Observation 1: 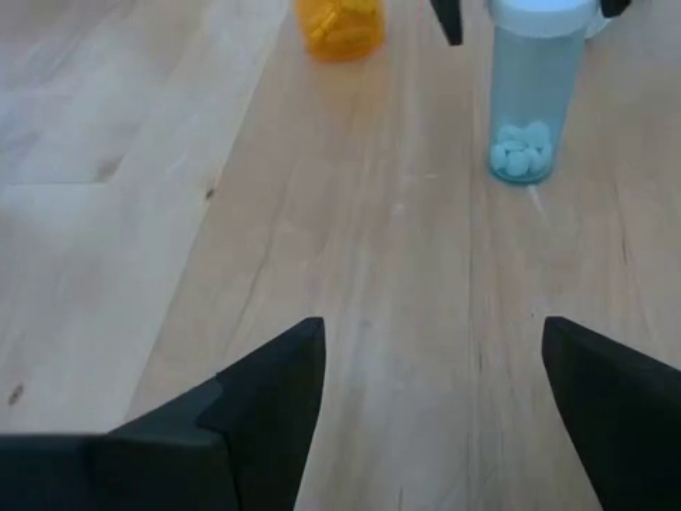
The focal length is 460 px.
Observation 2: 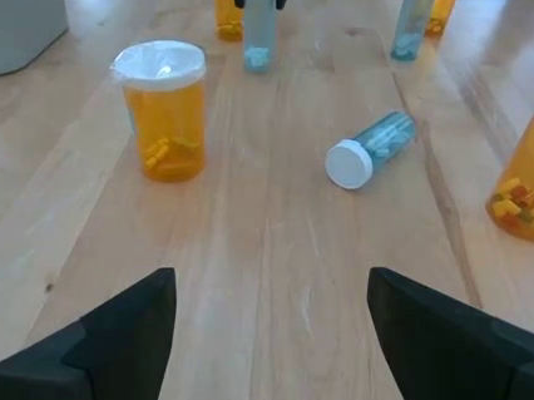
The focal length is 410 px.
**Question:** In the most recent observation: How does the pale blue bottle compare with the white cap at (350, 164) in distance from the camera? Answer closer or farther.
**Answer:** farther

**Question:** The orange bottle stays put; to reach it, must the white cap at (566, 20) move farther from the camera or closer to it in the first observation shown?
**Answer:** farther

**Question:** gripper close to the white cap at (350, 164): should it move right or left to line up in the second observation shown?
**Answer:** right

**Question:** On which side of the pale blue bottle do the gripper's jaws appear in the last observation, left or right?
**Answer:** left

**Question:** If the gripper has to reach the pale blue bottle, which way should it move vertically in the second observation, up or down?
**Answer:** up

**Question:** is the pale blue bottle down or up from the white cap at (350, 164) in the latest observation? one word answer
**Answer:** up

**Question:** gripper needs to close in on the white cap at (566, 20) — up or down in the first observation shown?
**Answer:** up

